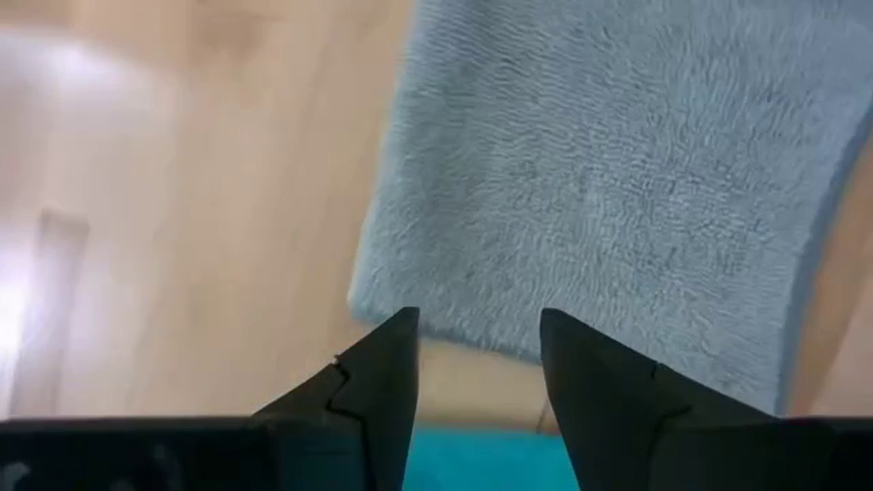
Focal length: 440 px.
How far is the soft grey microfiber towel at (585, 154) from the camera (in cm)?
15.0
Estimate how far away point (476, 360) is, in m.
0.17
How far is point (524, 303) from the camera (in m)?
0.16
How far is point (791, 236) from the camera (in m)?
0.15
